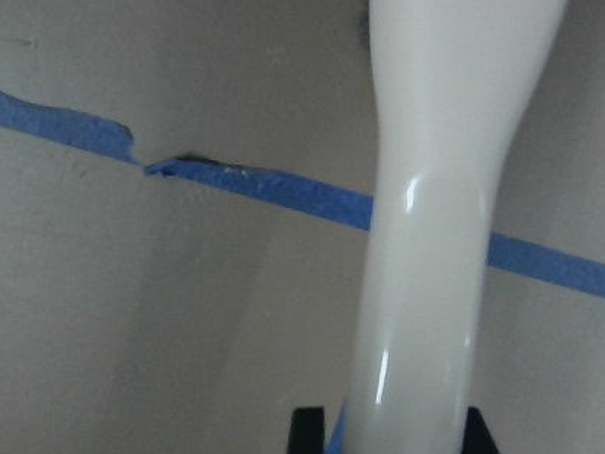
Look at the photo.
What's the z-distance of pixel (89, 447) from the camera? About 8.6 inches.
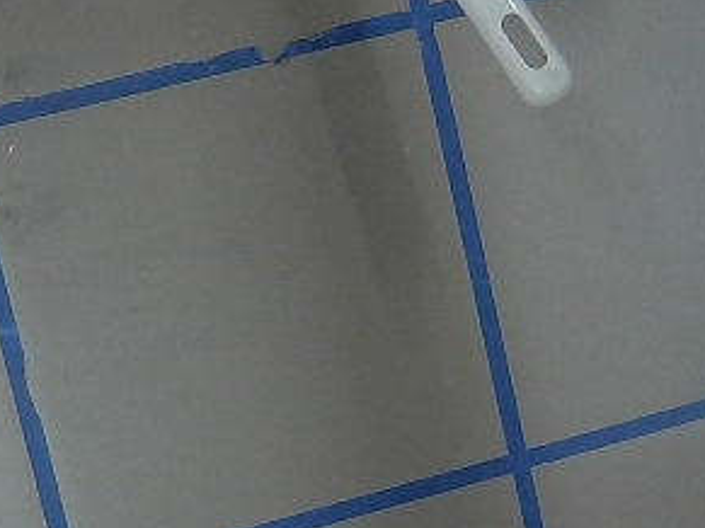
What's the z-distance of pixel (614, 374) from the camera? About 24.0 inches.
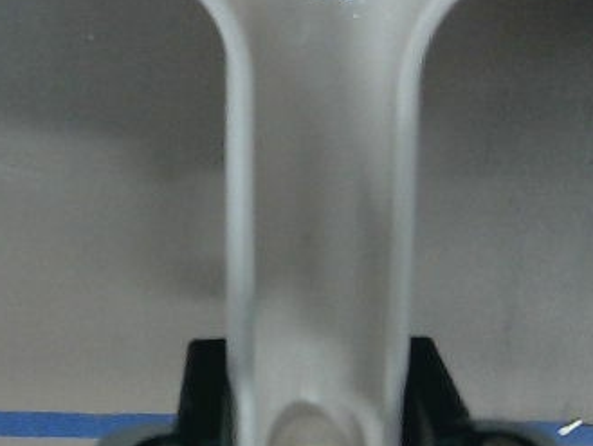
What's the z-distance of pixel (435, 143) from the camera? About 8.5 inches.
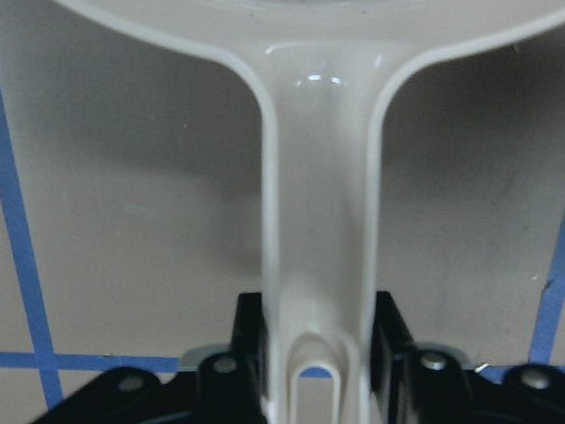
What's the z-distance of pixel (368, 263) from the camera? About 6.0 inches.
